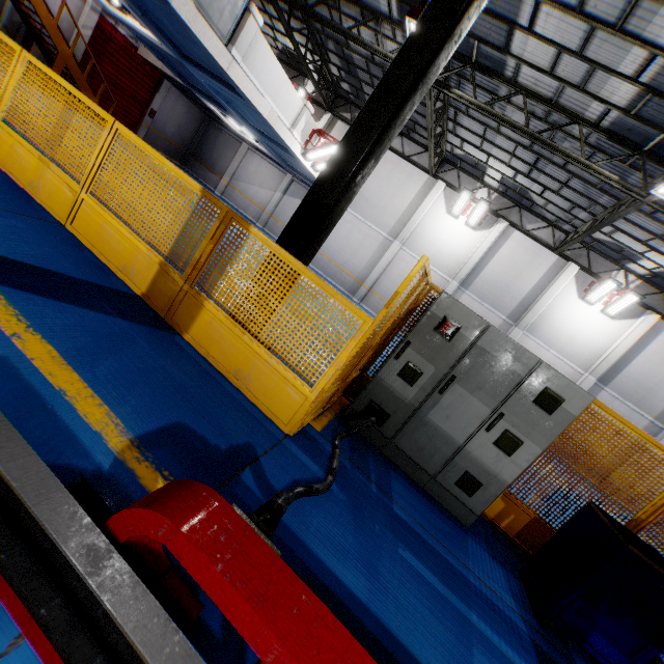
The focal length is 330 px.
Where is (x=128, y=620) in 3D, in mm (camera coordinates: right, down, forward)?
(-711, 1007, 1157)

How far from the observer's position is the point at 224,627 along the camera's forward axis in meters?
1.67

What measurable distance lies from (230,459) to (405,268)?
58.0 feet

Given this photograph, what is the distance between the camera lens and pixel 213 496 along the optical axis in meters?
1.52

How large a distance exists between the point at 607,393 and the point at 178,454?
20253mm

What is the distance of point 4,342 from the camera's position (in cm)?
227

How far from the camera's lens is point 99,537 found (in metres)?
1.31

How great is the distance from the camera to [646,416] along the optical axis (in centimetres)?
1583

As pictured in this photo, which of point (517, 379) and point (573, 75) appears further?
point (573, 75)

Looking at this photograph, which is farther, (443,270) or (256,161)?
(256,161)

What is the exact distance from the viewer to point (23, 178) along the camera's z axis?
15.0ft

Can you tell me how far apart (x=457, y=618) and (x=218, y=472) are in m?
2.31

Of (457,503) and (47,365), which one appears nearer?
(47,365)

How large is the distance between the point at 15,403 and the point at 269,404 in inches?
79.3

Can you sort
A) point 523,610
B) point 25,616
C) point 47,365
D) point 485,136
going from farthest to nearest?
point 485,136 → point 523,610 → point 47,365 → point 25,616

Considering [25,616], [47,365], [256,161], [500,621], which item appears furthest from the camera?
[256,161]

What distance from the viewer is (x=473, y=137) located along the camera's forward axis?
48.1 feet

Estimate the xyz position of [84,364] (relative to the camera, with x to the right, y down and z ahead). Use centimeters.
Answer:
(-190, 25, 255)

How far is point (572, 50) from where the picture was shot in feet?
27.3

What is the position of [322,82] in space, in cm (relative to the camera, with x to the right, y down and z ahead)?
(-59, -1503, 2000)

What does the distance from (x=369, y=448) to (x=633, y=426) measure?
3.35 meters

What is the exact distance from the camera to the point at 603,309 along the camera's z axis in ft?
52.5

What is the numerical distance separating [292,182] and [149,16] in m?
11.9
